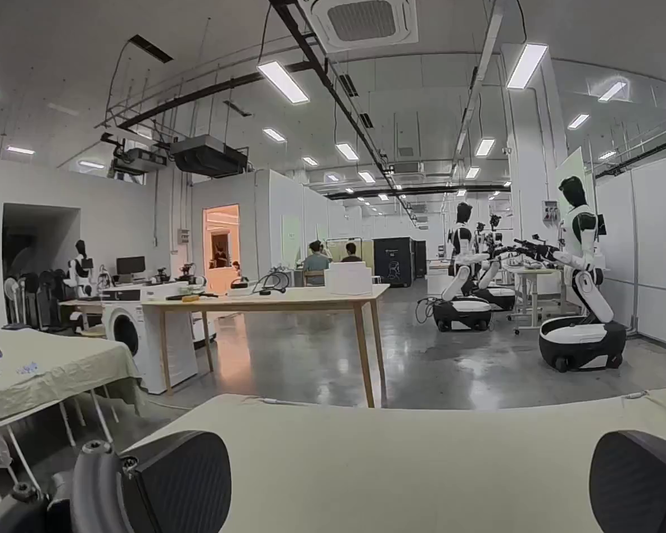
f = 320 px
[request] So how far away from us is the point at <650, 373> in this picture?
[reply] 4.8 feet
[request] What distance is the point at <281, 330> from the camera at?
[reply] 15.5 feet
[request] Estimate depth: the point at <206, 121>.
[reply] 24.6 feet
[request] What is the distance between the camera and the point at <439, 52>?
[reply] 17.4 feet
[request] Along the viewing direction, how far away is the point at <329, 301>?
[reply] 5.9 feet
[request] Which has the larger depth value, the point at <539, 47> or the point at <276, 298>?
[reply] the point at <539, 47>
